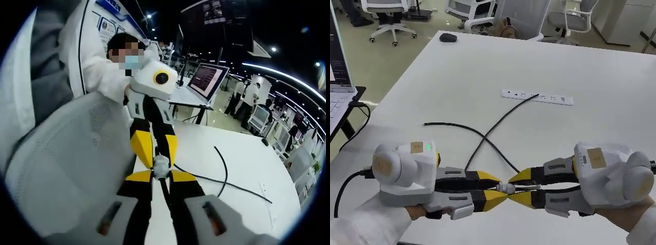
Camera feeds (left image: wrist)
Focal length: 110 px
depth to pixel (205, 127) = 64 cm
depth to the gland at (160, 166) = 12 cm
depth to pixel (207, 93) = 56 cm
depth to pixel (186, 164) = 37 cm
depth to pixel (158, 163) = 12 cm
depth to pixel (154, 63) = 15 cm
